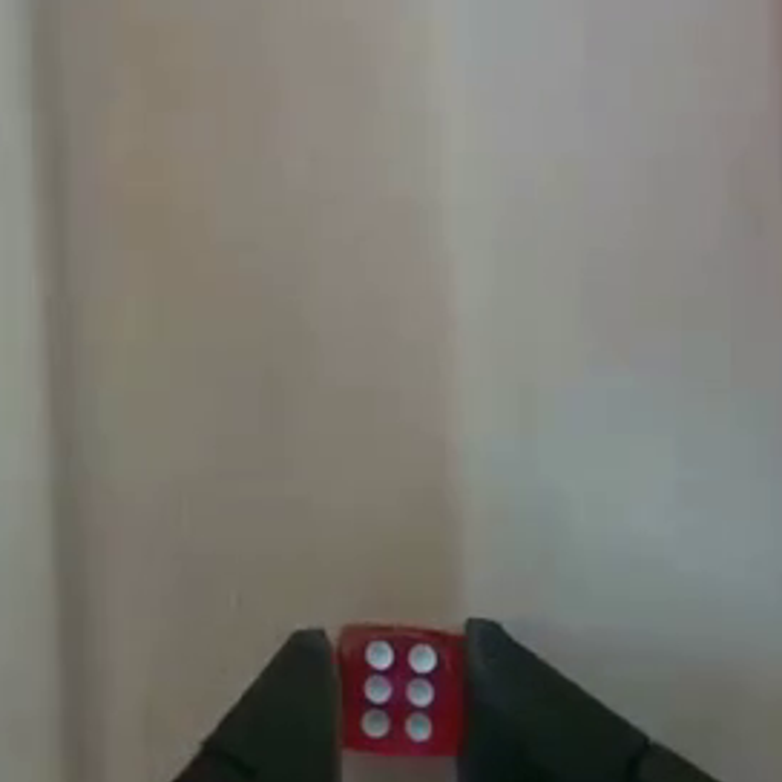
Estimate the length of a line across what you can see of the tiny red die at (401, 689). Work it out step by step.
Actual size ~ 1.4 cm
Edge pixels: (401, 628), (401, 754)
Size in the image = 754 - 628 = 126 px
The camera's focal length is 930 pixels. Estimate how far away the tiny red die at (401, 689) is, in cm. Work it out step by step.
Depth = focal length * actual size / size in the image = 930 * 1.4 / 126 = 10.3 cm
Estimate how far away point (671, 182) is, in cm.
11.8
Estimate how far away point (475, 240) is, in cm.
11.9
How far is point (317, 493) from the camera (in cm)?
11.6
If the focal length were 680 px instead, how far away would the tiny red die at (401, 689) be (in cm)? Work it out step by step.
Depth = focal length * actual size / size in the image = 680 * 1.4 / 126 = 7.6 cm
